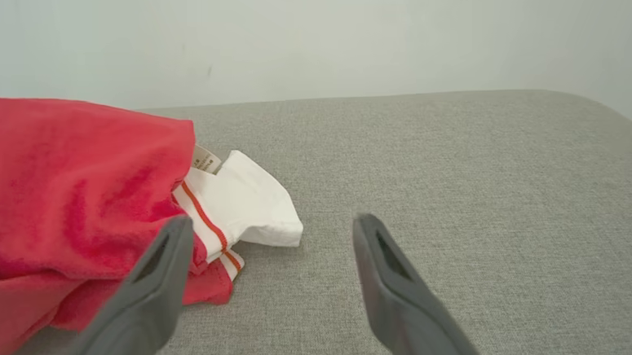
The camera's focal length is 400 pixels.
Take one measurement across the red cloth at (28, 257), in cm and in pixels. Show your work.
Actual size ≈ 13.5 cm
Endpoints: (12, 353), (57, 100)
Size in the image = sqrt((57 - 12)^2 + (353 - 100)^2) = 257 px
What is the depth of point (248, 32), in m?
0.600
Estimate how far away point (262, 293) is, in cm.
23.3
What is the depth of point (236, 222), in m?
0.224
